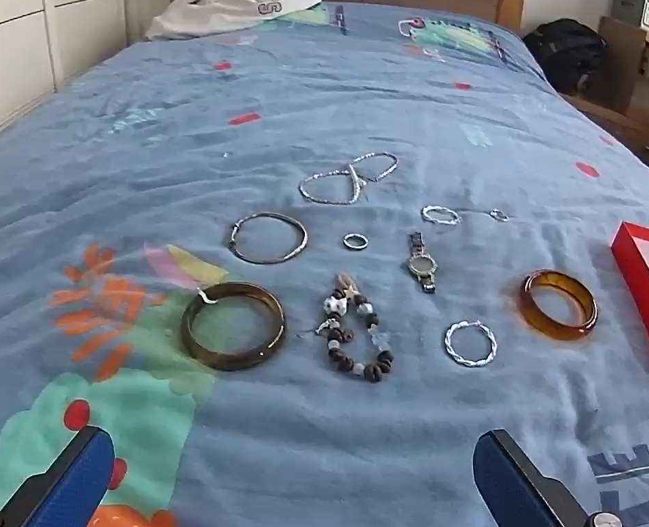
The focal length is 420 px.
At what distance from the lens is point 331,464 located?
22.0 cm

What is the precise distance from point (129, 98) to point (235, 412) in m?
0.685

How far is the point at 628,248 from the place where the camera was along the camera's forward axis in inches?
14.79

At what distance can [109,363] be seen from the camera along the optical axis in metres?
0.262

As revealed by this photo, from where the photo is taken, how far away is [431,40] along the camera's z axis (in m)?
1.268

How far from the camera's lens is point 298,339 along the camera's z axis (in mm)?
293

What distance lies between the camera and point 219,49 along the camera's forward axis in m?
1.028

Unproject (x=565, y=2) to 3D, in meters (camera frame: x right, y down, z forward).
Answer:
(1.151, -1.262, 1.486)

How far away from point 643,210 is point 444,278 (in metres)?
0.425

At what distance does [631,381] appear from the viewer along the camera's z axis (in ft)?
0.884

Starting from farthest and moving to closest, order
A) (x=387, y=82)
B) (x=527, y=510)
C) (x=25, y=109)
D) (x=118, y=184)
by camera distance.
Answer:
(x=25, y=109)
(x=387, y=82)
(x=118, y=184)
(x=527, y=510)

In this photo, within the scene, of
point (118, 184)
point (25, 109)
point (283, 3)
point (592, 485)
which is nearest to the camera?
point (592, 485)

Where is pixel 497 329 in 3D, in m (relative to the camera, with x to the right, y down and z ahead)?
(0.135, 0.048, 0.309)

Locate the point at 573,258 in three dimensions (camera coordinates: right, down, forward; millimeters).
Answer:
(255, -11, 380)

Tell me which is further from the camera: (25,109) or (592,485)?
(25,109)

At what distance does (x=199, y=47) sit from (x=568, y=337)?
1131 mm

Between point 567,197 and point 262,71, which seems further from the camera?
point 262,71

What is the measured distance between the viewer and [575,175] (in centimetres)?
56.8

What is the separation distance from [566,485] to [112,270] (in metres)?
0.385

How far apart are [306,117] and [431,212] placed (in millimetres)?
278

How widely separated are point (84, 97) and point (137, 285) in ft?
2.133

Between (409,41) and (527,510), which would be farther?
(409,41)

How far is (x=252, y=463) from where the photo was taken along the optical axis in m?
0.217
